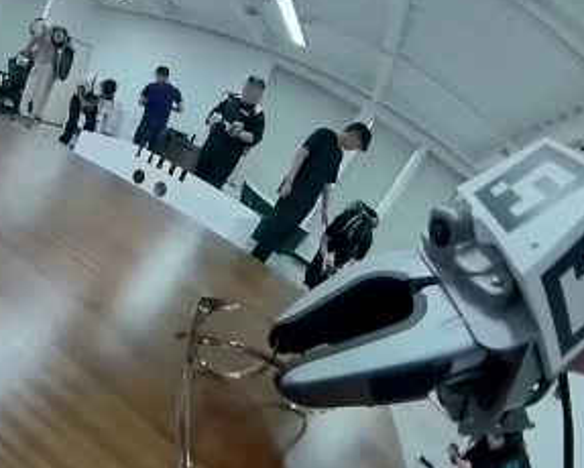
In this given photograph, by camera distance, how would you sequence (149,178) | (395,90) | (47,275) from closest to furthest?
(47,275), (149,178), (395,90)

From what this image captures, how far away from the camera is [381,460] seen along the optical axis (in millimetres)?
225

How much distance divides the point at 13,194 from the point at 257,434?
322mm

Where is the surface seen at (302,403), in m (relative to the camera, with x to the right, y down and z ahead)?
(0.010, 0.090, 0.156)

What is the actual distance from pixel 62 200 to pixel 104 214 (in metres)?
0.053

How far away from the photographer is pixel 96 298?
17.8cm

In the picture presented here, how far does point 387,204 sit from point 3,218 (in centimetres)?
500.0

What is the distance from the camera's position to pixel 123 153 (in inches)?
80.13

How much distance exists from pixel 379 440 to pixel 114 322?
0.253 m

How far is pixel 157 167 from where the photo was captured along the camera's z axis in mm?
2022

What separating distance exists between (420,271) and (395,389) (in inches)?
2.94

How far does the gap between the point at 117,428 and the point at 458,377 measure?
0.176m

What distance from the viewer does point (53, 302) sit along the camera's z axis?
14.7cm

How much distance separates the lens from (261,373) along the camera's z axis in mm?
224

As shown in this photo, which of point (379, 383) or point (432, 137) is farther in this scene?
point (432, 137)

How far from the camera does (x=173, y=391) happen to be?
0.489 ft

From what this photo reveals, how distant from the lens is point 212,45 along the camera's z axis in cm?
475.8

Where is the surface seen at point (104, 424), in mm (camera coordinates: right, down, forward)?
(-79, 83, 100)

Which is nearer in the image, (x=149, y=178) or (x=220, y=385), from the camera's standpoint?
(x=220, y=385)

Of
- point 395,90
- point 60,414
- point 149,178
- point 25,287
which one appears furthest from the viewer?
point 395,90

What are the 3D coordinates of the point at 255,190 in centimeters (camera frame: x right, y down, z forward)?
(-49.6, -62.5, 453.0)

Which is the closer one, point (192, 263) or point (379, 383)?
point (379, 383)

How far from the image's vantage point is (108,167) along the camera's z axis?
2034 mm
